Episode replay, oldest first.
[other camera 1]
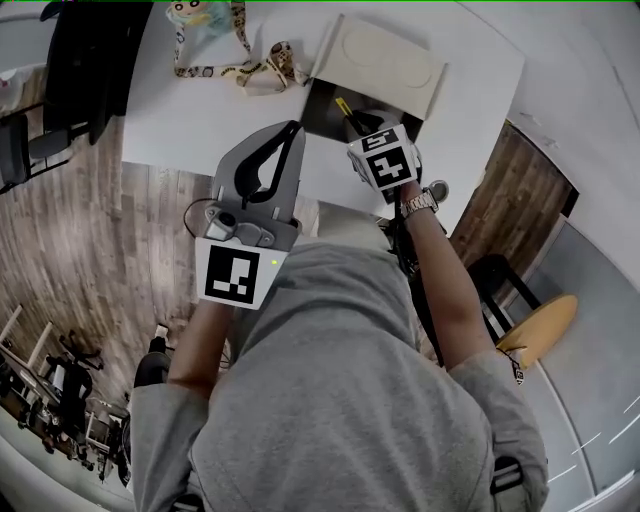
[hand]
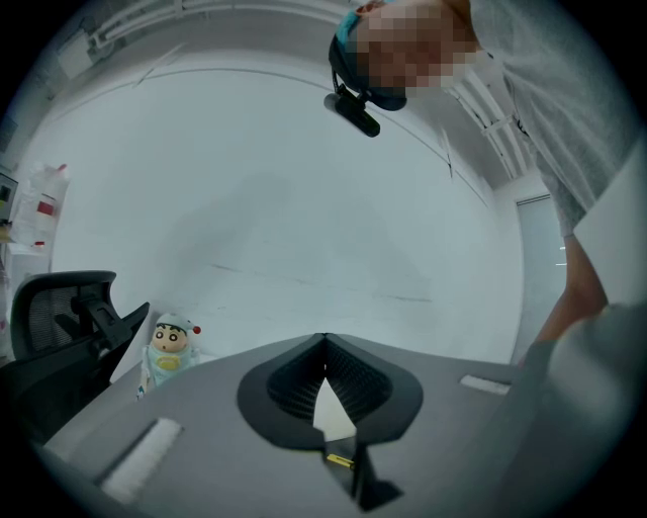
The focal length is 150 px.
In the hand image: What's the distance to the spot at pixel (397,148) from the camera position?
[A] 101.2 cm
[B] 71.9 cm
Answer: B
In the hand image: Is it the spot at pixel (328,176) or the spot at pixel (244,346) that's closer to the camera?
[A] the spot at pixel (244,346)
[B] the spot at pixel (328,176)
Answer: A
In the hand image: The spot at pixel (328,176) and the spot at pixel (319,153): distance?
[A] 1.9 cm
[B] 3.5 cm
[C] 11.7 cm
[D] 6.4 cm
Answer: C
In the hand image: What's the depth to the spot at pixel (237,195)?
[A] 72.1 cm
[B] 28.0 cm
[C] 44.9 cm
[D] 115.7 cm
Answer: C
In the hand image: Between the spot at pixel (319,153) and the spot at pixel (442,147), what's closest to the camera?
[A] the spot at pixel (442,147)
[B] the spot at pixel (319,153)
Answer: B
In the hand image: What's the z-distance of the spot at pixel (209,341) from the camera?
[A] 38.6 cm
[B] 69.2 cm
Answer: A
